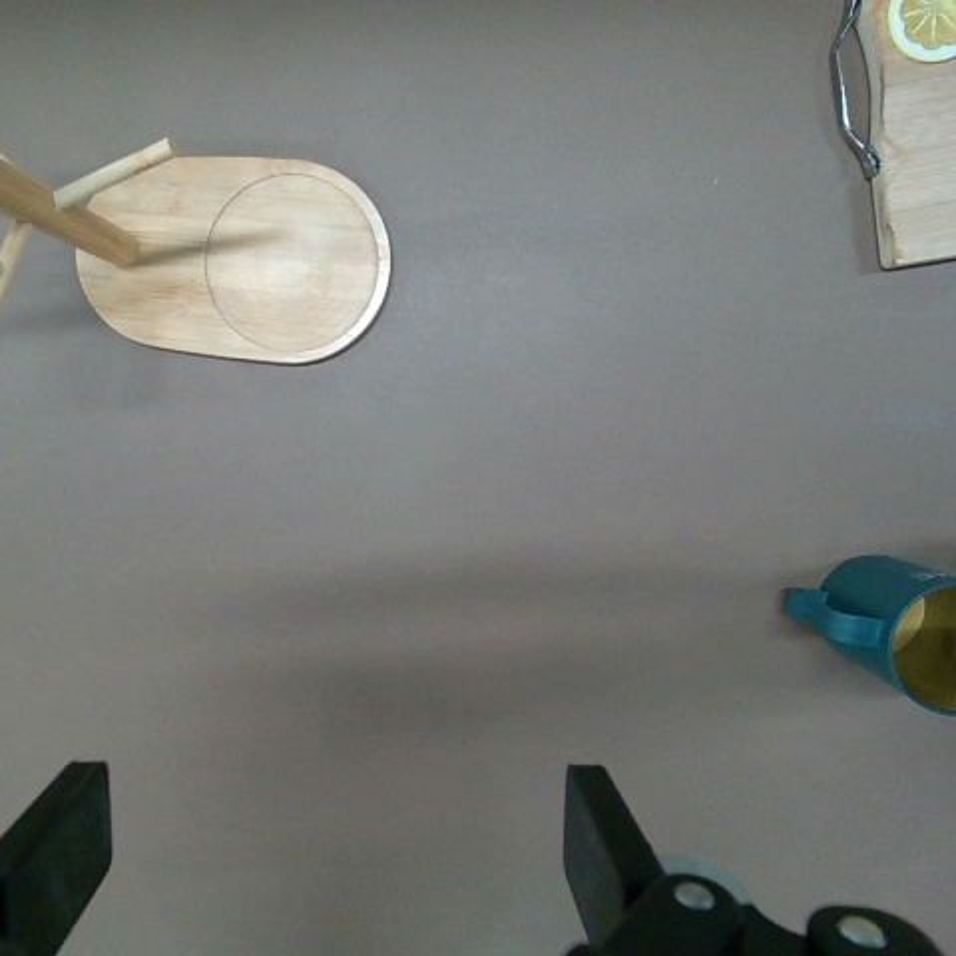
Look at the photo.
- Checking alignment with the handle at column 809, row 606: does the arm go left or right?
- Right for the handle at column 809, row 606.
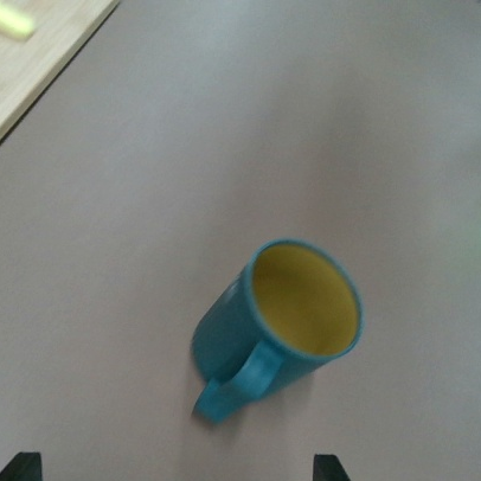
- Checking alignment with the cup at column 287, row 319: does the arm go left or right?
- Right for the cup at column 287, row 319.
